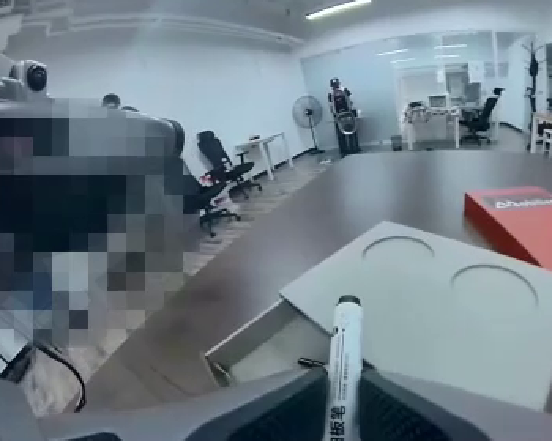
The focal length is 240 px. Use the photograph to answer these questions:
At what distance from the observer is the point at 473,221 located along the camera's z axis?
0.32m

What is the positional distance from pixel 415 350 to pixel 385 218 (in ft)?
1.06

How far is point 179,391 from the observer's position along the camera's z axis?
22.1 centimetres

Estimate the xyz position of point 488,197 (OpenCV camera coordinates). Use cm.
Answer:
(34.8, -5.3, 30.2)

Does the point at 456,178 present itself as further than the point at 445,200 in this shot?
Yes

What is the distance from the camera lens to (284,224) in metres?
0.52

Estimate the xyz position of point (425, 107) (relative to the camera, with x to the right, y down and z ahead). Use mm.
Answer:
(2454, -2092, 3521)

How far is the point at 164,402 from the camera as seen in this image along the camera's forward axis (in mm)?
212

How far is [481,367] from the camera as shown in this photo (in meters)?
0.10

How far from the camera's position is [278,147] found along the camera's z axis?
530.7cm

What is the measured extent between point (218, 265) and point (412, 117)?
4.57 metres

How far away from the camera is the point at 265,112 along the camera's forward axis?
500.7 cm

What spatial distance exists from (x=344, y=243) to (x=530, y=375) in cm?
31.6

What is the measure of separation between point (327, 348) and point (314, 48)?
6.34 m

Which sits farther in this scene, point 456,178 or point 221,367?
point 456,178

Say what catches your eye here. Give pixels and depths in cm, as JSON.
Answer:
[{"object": "red book", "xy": [544, 235], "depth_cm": 18.0}, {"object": "white marker", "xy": [339, 415], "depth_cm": 8.3}]

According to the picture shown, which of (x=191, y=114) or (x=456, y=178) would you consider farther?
(x=191, y=114)

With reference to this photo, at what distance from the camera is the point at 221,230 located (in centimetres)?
295.1
